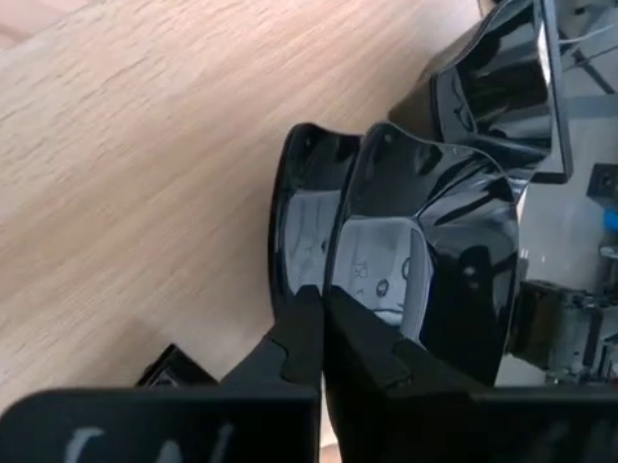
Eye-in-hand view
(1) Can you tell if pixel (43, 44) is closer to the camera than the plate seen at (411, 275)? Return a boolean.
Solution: True
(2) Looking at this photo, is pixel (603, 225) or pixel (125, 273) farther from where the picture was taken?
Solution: Pixel (603, 225).
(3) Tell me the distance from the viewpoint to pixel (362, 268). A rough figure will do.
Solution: 130 mm.
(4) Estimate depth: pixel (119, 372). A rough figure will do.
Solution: 128 mm.
